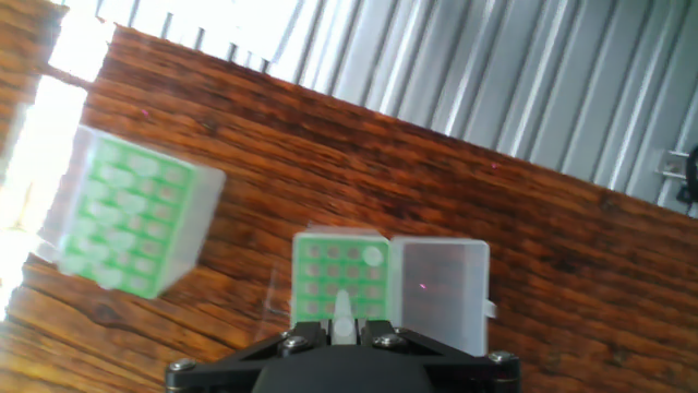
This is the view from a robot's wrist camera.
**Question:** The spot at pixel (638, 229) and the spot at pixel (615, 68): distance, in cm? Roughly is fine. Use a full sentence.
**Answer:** Measured in 3D, the distance from the spot at pixel (638, 229) to the spot at pixel (615, 68) is 19 centimeters.

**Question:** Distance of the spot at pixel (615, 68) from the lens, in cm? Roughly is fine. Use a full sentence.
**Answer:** The camera sees the spot at pixel (615, 68) at a depth of 58 centimeters.

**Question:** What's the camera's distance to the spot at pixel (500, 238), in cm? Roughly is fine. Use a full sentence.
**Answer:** From the viewpoint of this photo, the spot at pixel (500, 238) is 58 centimeters away.

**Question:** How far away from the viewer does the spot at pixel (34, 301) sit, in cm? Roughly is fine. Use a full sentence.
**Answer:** The camera sees the spot at pixel (34, 301) at a depth of 57 centimeters.

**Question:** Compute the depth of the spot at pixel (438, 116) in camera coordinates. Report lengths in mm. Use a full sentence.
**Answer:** The spot at pixel (438, 116) appears at a camera distance of 576 millimeters.

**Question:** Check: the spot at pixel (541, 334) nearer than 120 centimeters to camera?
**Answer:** yes

